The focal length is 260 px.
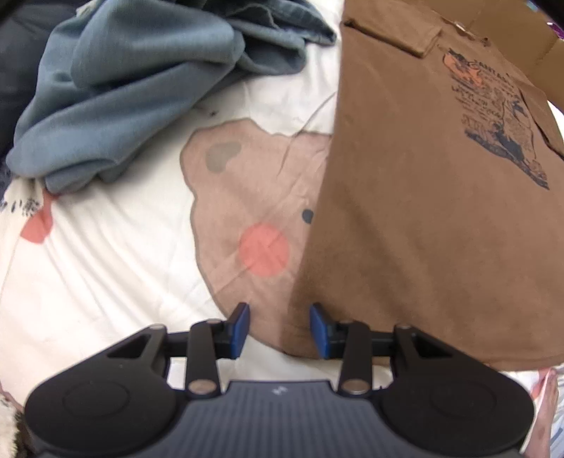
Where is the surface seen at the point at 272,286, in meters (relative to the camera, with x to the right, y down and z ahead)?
(-0.007, 0.025, 0.171)

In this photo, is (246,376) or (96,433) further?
(246,376)

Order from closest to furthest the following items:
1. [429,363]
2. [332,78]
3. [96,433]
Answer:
[96,433], [429,363], [332,78]

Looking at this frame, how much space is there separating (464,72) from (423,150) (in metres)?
0.243

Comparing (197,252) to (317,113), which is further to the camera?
(317,113)

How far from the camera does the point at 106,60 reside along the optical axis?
10.1 cm

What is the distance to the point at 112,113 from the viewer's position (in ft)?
0.446

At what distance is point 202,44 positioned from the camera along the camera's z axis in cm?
12.7

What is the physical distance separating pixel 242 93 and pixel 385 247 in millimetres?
180

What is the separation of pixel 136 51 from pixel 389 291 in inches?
9.36

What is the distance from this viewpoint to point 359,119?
7.97 inches

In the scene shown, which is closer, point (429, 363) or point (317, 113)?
point (429, 363)

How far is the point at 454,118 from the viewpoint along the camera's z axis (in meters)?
0.229

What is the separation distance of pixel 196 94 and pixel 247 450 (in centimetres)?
20.2

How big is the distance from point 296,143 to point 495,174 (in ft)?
0.788

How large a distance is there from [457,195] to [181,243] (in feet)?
0.796

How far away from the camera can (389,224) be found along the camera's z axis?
0.185 meters

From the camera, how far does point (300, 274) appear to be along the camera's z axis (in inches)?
6.77

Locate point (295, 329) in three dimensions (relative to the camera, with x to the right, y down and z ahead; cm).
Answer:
(0.8, 5.2, 16.4)

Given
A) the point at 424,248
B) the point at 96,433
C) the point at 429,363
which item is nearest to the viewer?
the point at 96,433

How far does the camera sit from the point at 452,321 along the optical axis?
0.177m

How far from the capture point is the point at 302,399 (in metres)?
0.056

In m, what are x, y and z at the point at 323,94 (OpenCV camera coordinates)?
(0.037, -0.143, 0.207)
